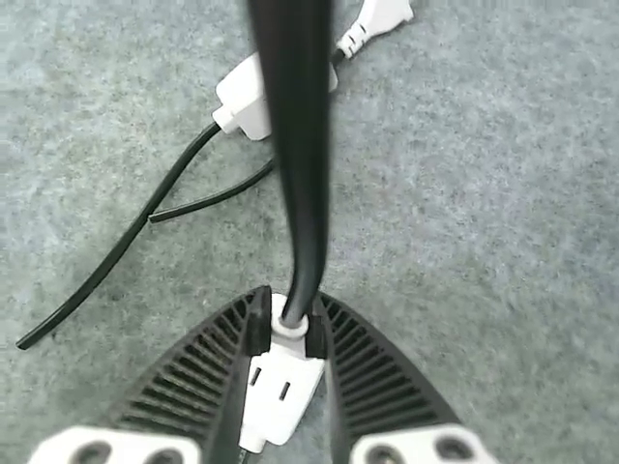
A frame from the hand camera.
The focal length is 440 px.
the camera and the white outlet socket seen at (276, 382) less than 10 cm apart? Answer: nope
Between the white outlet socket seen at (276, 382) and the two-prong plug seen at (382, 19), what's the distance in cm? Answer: It's about 17.0 cm.
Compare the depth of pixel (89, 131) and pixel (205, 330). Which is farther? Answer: Farther: pixel (89, 131)
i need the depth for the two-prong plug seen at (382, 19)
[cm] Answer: Looks like 21.0 cm.
